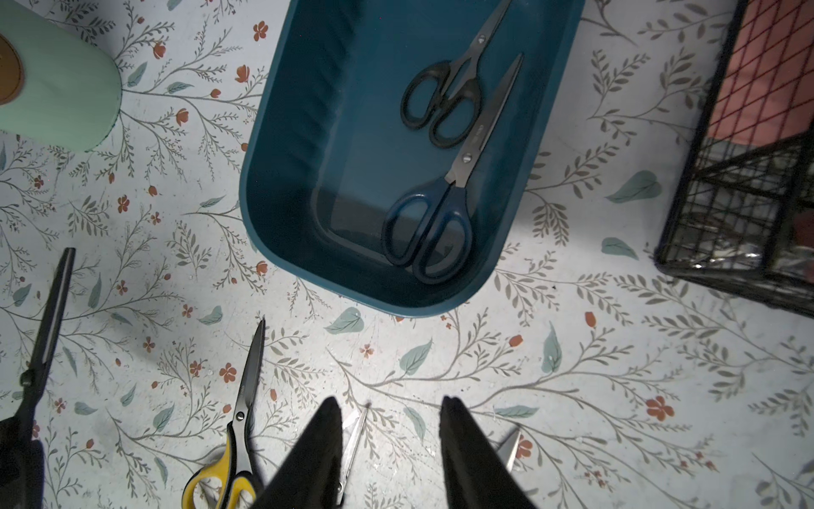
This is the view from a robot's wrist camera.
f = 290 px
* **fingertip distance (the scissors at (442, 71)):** 0.217 m.
